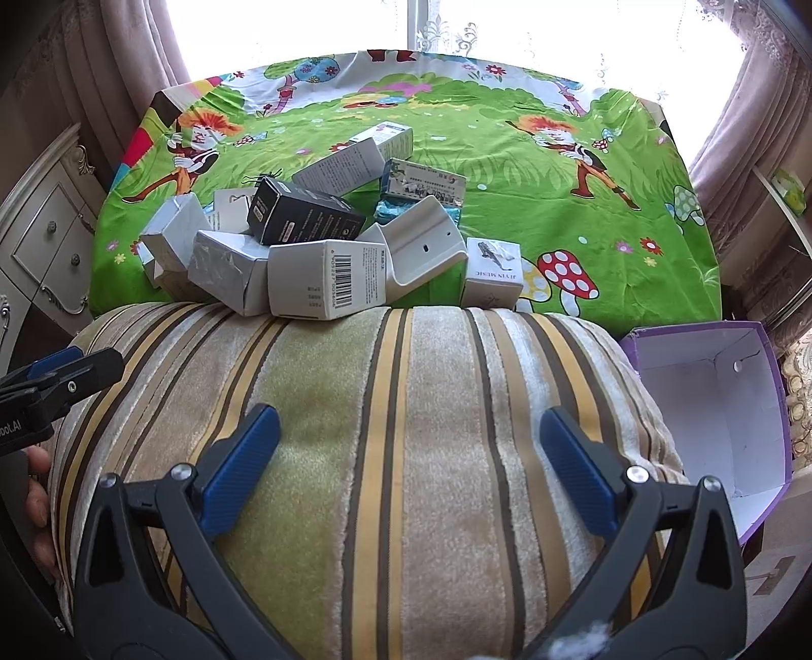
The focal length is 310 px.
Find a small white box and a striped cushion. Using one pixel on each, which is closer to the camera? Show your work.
Small white box: at (323, 280), depth: about 14.5 cm
Striped cushion: at (410, 521), depth: about 7.2 cm
Comparison: 7.2 < 14.5
Answer: striped cushion
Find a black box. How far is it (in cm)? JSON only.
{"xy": [285, 211], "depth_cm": 19.2}
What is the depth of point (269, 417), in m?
0.10
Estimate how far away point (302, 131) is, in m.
0.40
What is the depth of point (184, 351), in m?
0.13
